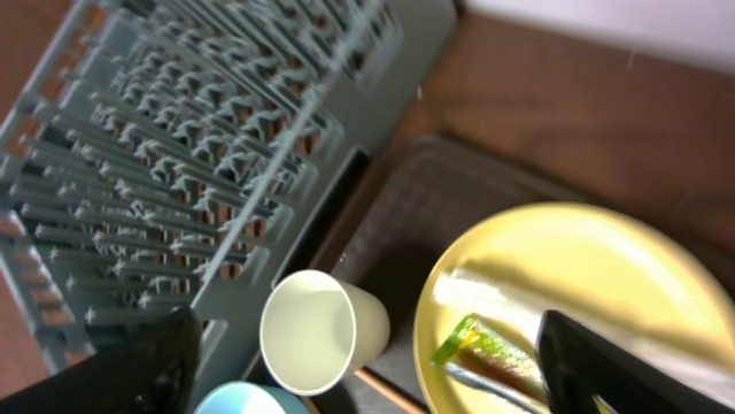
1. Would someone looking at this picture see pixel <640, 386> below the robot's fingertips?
Yes.
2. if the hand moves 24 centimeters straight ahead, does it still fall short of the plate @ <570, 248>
no
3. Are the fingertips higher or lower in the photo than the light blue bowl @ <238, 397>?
The fingertips are higher in the photo.
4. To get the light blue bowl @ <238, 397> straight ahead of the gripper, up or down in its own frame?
It's down.
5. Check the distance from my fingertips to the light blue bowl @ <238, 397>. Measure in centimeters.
About 28.0 centimeters.
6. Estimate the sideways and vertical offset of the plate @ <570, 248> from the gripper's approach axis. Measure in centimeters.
Go 14.4 centimeters to the right and 6.6 centimeters down.
